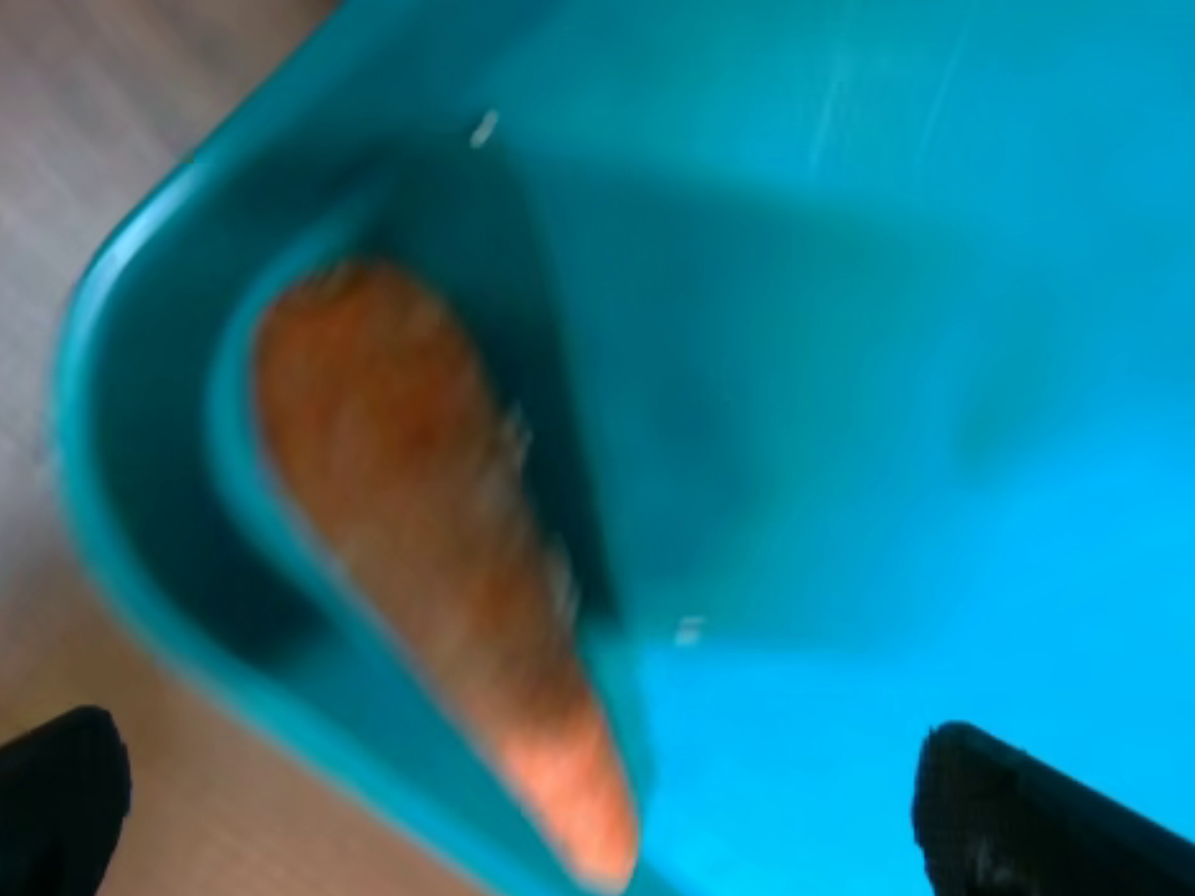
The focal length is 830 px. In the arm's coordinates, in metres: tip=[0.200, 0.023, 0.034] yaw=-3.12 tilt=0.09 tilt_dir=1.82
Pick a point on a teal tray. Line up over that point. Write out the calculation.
Teal tray: pixel (882, 256)
Going straight down, the gripper lands at: (514, 607)
Offset right in the image ≈ 0.047 m
Offset up in the image ≈ 0.046 m
Image right, in the arm's axes = (cos(yaw), sin(yaw)) = (cos(-3.12), sin(-3.12)) = (-1.000, -0.022)
Image up, in the arm's axes = (-sin(yaw), cos(yaw)) = (0.022, -1.000)
Move = offset right · image right + offset up · image up = 0.047 · (-1.000, -0.022) + 0.046 · (0.022, -1.000) = (-0.046, -0.047) m
Target = tip + move = (0.200, 0.023) + (-0.046, -0.047) = (0.154, -0.024) m
Distance to move = √((-0.046)² + (-0.047)²) = 0.066 m
Lined up to begin with (within 0.02 m)? 0.066 ≥ 0.02, so no
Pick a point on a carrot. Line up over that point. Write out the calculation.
Carrot: pixel (394, 445)
Going straight down, the gripper lands at: (514, 607)
Offset right in the image ≈ -0.015 m
Offset up in the image ≈ 0.028 m
Image right, in the arm's axes = (cos(yaw), sin(yaw)) = (cos(-3.12), sin(-3.12)) = (-1.000, -0.022)
Image up, in the arm's axes = (-sin(yaw), cos(yaw)) = (0.022, -1.000)
Move = offset right · image right + offset up · image up = -0.015 · (-1.000, -0.022) + 0.028 · (0.022, -1.000) = (0.016, -0.028) m
Target = tip + move = (0.200, 0.023) + (0.016, -0.028) = (0.216, -0.005) m
Distance to move = √(0.016² + (-0.028)²) = 0.032 m
Lined up to begin with (within 0.02 m)? 0.032 ≥ 0.02, so no
